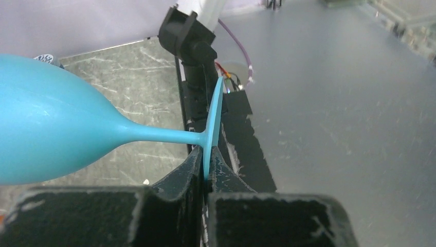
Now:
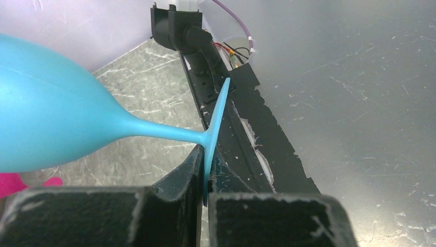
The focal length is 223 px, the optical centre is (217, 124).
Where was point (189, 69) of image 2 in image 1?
[184, 80]
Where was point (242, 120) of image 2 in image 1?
[228, 145]
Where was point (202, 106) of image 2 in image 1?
[189, 121]
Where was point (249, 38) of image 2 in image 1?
[250, 67]
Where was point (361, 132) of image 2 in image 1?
[341, 184]
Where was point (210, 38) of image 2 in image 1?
[215, 56]
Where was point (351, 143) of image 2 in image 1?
[331, 193]
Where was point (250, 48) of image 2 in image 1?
[249, 77]
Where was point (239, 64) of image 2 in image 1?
[232, 89]
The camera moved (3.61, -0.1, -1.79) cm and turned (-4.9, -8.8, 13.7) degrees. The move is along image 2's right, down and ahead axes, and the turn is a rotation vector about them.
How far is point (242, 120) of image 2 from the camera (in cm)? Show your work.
Match in image 1: (228, 145)
Lens distortion: small
With the camera's turn undone = (228, 145) rotated by (4.9, 8.8, -13.7) degrees = (265, 119)
Shift in x = 265 - 242 = 23 px
Pixels from centre = 265 - 217 = 48 px
Depth = (focal length × move right - pixels from centre × move ahead) / shift = (223 × 3.61 - 48 × (-1.79)) / 23 = (805.03 - (-85.92)) / 23 = 890.95 / 23 = 38.7 cm
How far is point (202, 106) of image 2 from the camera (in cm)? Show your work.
Match in image 1: (189, 121)
Lens distortion: small
With the camera's turn undone = (189, 121) rotated by (4.9, 8.8, -13.7) degrees = (221, 105)
Shift in x = 221 - 202 = 19 px
Pixels from centre = 221 - 217 = 4 px
Depth = (focal length × move right - pixels from centre × move ahead) / shift = (223 × 3.61 - 4 × (-1.79)) / 19 = (805.03 - (-7.16)) / 19 = 812.19 / 19 = 42.7 cm
